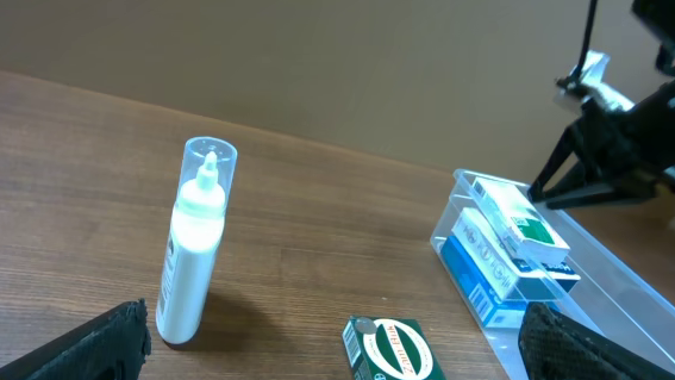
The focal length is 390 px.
How long would a straight line from the container @ (x=633, y=315) to the spot at (x=79, y=142) be?
About 0.591 m.
How far does the camera sit from the container @ (x=633, y=315)?
About 0.357 m.
Range to the spot at (x=564, y=10)?
About 0.577 m.
Report the depth value at the spot at (x=543, y=268).
About 0.336 m.
Estimate the camera's range to the spot at (x=35, y=110).
About 0.449 m.
